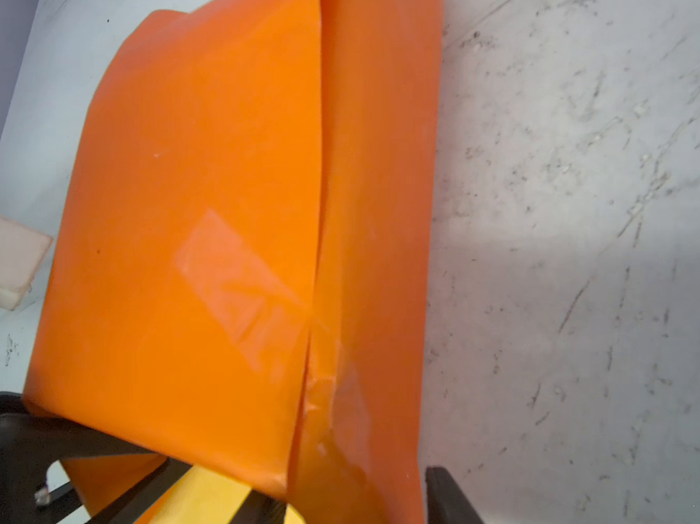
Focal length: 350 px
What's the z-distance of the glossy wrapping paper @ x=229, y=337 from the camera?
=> Maybe 91 millimetres.
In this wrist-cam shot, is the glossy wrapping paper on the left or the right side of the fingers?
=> Left for the glossy wrapping paper.
